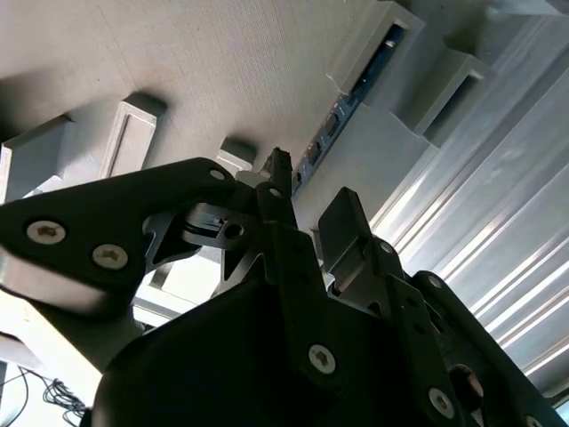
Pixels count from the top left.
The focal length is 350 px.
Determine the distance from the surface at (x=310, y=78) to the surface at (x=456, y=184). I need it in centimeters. 9.8 cm
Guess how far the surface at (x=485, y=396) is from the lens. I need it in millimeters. 87 mm
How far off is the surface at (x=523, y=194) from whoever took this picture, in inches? 7.6 in
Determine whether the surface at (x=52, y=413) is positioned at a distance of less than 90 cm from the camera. no
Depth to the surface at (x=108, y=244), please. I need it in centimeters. 7.1 cm
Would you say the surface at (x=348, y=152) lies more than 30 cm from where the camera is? no
